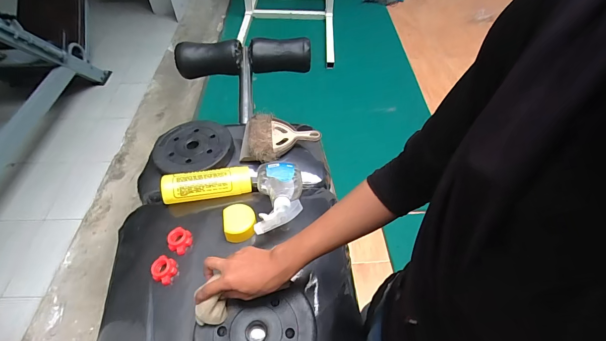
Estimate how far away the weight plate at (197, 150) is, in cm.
76.4
